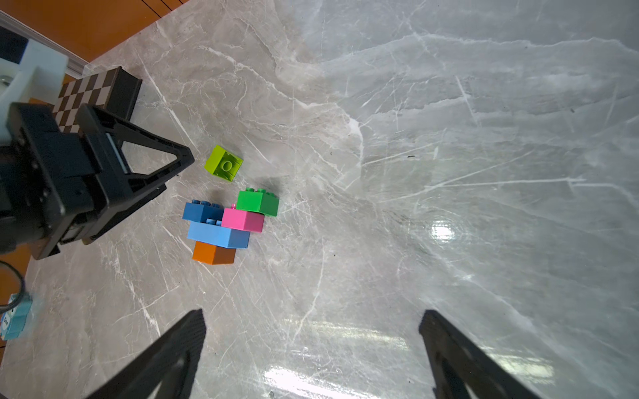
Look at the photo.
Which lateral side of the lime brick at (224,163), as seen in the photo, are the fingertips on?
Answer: right
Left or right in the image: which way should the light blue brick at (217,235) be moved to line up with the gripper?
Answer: right
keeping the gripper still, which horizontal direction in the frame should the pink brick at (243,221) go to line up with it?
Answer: right
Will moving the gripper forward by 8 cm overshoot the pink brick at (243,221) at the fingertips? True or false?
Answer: false
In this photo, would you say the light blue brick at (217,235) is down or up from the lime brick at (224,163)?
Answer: down
